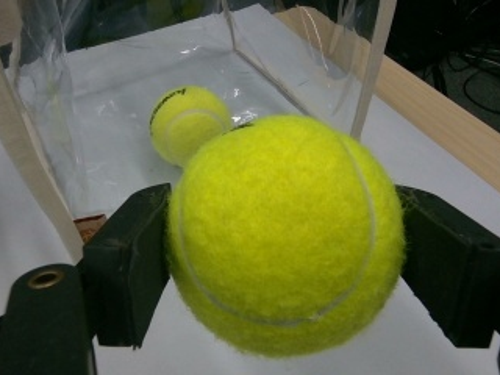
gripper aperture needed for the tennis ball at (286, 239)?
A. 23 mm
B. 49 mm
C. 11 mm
B
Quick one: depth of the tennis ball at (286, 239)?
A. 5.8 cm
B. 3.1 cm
A
